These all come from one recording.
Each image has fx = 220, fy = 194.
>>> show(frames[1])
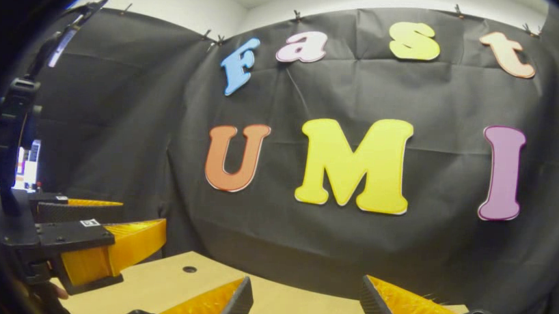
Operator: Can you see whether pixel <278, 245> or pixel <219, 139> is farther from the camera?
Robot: pixel <219, 139>
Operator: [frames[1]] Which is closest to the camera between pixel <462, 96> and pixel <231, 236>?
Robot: pixel <462, 96>
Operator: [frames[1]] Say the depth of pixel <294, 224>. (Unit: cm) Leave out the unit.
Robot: 80.0
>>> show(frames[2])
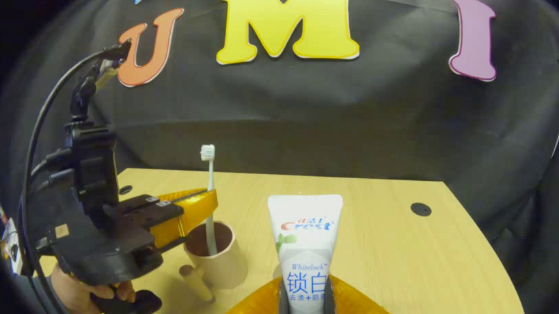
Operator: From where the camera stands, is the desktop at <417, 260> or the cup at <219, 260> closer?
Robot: cup
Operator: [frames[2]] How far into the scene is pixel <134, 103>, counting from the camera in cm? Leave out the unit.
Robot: 73.7
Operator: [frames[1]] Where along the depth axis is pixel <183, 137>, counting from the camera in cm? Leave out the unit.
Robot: 126.0
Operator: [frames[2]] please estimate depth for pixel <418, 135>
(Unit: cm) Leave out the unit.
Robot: 51.3
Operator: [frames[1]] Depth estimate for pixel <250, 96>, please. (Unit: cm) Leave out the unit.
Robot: 113.2
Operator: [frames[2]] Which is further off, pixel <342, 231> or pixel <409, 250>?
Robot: pixel <342, 231>
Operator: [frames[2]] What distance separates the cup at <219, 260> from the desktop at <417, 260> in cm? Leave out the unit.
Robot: 36.5
